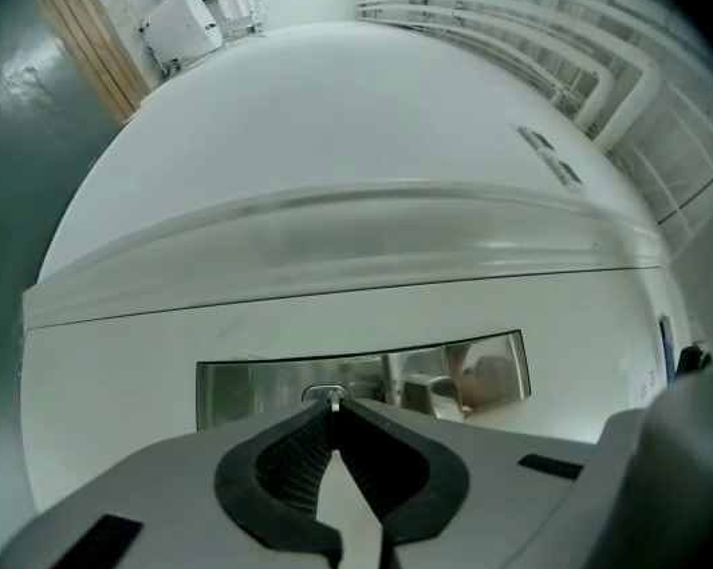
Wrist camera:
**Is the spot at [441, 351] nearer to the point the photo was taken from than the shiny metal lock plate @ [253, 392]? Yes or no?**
No.

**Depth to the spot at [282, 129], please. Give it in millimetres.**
~287 millimeters.

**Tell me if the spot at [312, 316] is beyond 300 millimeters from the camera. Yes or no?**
No.

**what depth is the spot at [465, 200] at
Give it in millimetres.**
~208 millimeters.

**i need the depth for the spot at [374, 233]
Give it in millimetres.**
~195 millimeters.

